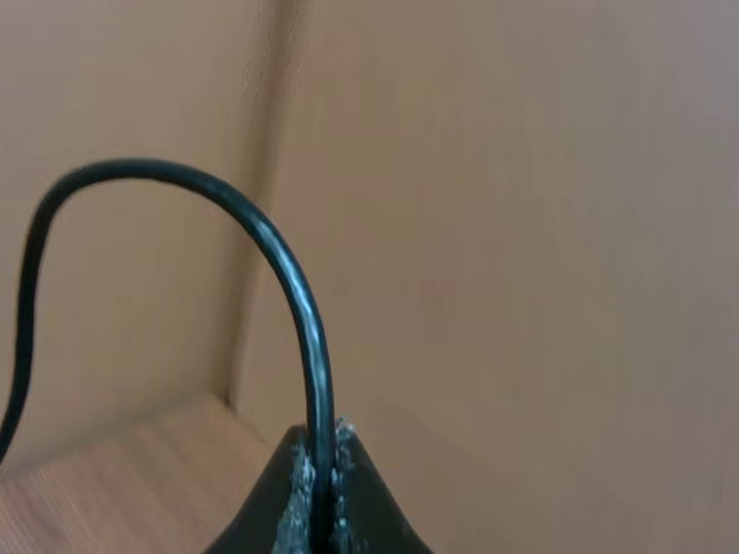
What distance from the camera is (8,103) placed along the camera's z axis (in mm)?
369

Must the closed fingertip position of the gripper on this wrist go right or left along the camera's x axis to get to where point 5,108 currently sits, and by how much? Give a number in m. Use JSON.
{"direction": "left", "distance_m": 0.278}

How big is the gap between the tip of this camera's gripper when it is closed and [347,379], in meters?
0.469

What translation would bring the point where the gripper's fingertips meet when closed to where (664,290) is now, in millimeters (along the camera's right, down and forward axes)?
(209, -25, 261)

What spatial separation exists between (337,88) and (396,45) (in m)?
0.079

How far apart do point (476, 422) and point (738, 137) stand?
0.289m

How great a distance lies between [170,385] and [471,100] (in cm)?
50.4

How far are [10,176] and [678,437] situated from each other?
55.1 centimetres

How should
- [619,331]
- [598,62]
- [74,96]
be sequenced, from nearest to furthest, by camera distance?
[598,62]
[619,331]
[74,96]

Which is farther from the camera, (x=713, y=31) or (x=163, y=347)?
(x=163, y=347)

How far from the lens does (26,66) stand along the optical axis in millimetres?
367

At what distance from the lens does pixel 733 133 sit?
0.318 metres

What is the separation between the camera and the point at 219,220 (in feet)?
1.896

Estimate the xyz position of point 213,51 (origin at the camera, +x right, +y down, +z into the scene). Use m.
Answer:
(-0.153, -0.221, 0.477)

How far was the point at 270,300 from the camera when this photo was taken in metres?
0.625

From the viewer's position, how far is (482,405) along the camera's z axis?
45.8 centimetres

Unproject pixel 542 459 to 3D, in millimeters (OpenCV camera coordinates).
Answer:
(143, 152, 428)

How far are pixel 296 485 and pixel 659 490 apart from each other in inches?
15.63

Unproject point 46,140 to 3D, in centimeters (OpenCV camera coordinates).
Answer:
(-27.4, -11.6, 40.1)

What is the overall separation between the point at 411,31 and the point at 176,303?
1.293ft

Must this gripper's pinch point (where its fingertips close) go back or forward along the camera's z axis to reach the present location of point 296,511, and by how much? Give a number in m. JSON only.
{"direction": "back", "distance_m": 0.031}

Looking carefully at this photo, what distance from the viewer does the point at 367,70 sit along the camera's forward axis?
47.5 cm

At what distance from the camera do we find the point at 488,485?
0.464 metres

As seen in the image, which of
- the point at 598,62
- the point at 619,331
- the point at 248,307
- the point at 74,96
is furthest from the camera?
the point at 248,307

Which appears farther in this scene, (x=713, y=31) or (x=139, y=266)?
(x=139, y=266)

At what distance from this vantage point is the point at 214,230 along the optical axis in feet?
1.897
